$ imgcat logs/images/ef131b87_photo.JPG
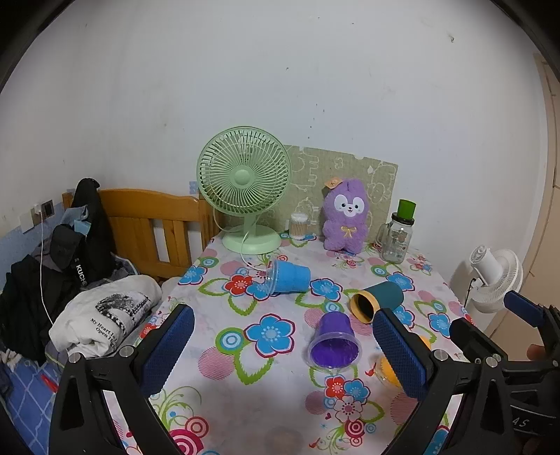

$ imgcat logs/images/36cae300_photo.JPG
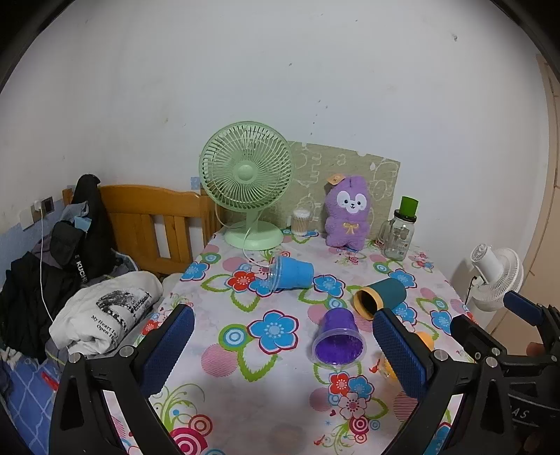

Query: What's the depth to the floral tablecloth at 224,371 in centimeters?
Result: about 25.9 cm
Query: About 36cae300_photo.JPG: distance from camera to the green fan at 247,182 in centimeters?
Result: about 45.2 cm
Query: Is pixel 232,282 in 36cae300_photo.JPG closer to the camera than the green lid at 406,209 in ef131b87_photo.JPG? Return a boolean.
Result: true
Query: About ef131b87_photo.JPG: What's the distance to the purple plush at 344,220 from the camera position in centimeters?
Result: about 59.7 cm
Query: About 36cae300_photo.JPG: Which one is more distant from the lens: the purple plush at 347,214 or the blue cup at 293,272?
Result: the purple plush
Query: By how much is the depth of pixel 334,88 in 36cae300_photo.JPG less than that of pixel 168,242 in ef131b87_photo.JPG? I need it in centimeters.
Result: 23.3 cm
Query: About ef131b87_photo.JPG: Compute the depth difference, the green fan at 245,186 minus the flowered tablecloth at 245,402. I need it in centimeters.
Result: about 23.3 cm
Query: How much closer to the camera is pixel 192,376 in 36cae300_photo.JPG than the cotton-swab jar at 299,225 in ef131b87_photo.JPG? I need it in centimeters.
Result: 42.6 cm
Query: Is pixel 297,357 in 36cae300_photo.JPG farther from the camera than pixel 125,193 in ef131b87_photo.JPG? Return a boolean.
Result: false
